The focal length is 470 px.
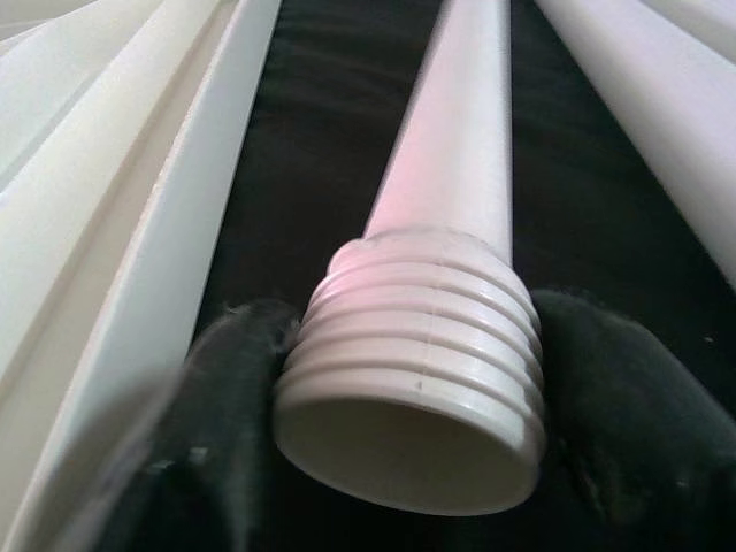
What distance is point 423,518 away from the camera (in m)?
0.08

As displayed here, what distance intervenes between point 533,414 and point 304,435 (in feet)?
0.12

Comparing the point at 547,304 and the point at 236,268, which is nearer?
the point at 547,304

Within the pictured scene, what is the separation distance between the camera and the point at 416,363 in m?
0.06

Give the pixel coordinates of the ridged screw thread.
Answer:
[420, 332]

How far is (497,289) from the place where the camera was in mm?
76

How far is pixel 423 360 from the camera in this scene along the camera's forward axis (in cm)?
6.5

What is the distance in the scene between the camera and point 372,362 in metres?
0.07

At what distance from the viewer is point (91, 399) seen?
78mm

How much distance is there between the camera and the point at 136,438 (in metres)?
0.06

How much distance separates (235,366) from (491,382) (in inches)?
1.48

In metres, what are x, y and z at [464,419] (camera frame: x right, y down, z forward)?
(0.013, 0.020, 0.063)

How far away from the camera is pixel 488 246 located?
0.09 metres

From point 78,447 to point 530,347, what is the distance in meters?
0.07

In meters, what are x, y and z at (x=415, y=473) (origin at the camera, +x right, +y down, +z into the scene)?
(0.008, 0.035, 0.080)

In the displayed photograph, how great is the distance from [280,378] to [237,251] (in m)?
0.07

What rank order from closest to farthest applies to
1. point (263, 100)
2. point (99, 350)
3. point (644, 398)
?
point (644, 398)
point (99, 350)
point (263, 100)

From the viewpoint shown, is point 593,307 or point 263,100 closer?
point 593,307
